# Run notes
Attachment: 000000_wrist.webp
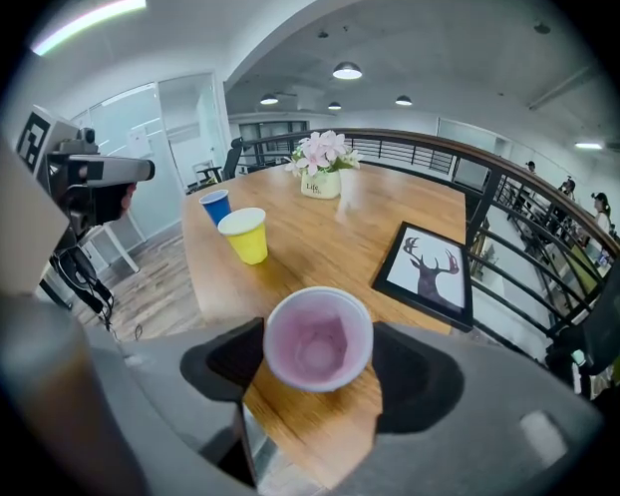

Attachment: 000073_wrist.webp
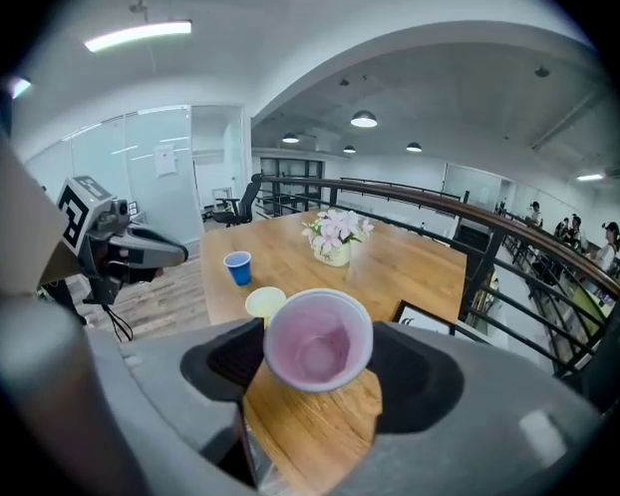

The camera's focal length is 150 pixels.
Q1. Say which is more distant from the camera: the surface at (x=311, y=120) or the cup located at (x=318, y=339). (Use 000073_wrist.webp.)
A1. The surface at (x=311, y=120).

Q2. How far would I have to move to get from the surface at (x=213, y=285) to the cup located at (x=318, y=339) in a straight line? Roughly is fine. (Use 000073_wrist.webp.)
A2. About 0.42 metres.

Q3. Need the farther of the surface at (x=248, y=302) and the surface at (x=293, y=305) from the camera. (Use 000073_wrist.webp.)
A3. The surface at (x=248, y=302).

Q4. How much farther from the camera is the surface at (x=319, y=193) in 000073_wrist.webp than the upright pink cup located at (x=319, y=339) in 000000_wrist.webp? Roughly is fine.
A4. 7.08 metres.

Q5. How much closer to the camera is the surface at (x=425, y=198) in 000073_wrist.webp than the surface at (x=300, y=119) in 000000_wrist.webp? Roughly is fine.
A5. 4.27 metres.

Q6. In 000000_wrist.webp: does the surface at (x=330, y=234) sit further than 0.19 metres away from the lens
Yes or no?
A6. Yes.

